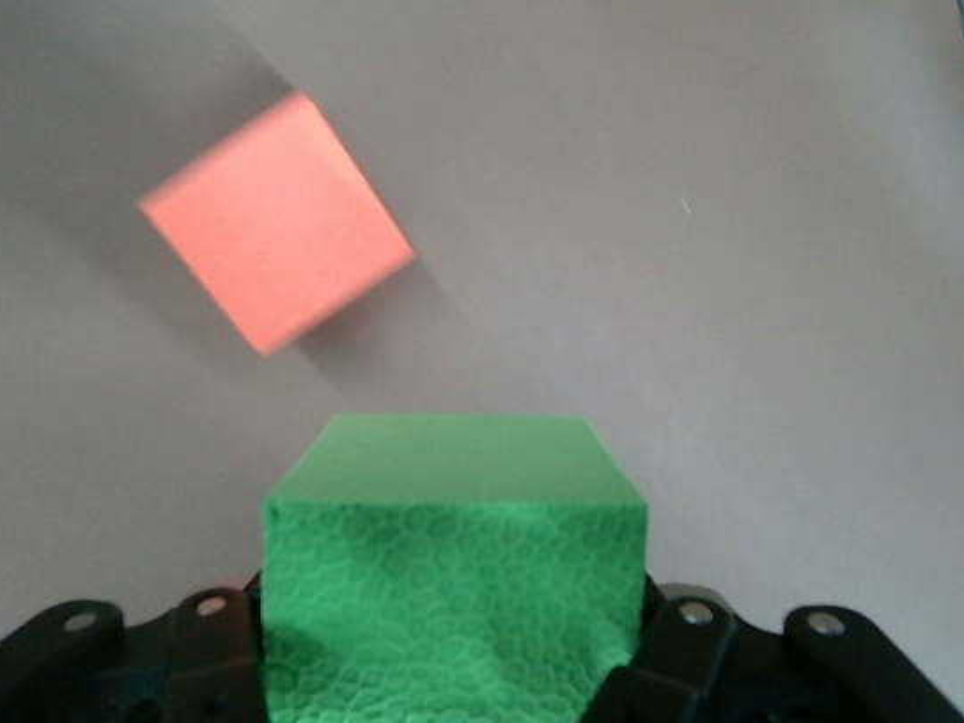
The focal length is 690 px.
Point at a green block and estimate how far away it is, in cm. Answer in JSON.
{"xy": [452, 567], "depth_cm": 9.8}
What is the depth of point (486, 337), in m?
0.301
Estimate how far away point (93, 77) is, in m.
0.249
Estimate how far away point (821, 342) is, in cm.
33.8
